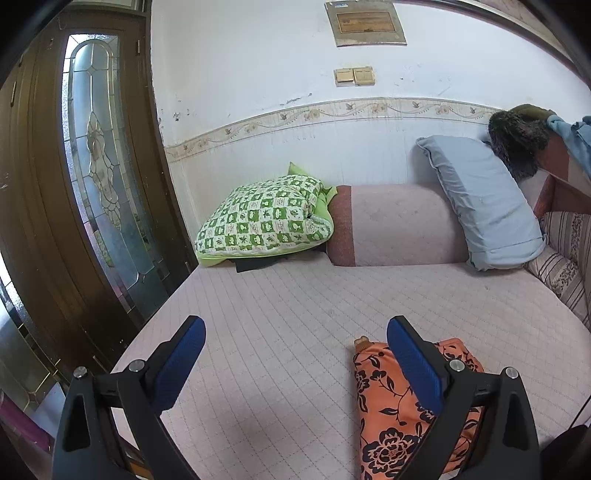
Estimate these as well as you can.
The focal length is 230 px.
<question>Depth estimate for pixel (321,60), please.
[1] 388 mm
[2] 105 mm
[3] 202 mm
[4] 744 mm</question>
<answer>[4]</answer>
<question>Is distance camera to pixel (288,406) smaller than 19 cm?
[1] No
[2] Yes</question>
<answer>[1]</answer>
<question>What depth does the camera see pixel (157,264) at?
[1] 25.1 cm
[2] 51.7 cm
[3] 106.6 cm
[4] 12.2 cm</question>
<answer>[3]</answer>
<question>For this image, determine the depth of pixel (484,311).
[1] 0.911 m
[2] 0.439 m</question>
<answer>[2]</answer>
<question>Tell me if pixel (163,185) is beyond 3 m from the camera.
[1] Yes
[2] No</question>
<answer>[2]</answer>
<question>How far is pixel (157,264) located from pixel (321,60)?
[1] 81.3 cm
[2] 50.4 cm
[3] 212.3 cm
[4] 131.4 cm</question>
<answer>[4]</answer>
